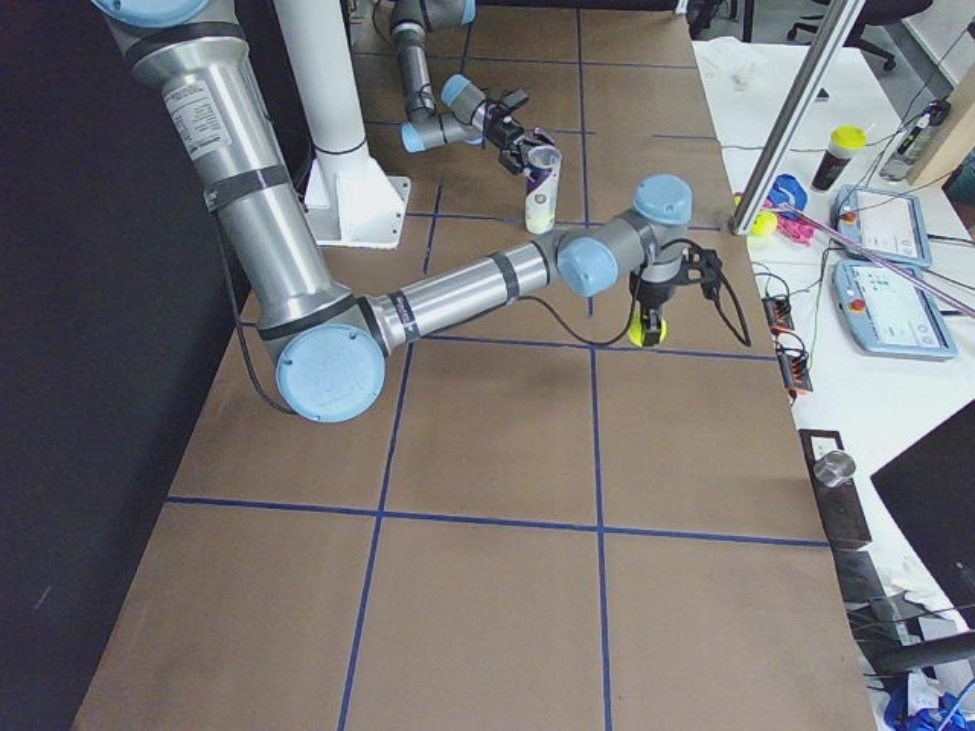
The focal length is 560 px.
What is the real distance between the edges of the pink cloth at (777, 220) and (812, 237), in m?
0.109
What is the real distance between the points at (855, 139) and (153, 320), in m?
1.813
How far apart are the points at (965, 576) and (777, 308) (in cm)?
68.9
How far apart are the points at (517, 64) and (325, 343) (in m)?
1.681
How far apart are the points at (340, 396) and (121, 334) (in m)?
0.620
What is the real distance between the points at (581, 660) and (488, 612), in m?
0.162
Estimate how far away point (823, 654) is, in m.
0.890
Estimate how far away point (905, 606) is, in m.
1.015
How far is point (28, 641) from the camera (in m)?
0.857
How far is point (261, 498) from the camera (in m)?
1.039
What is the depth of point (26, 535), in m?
0.827
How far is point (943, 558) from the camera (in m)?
0.887
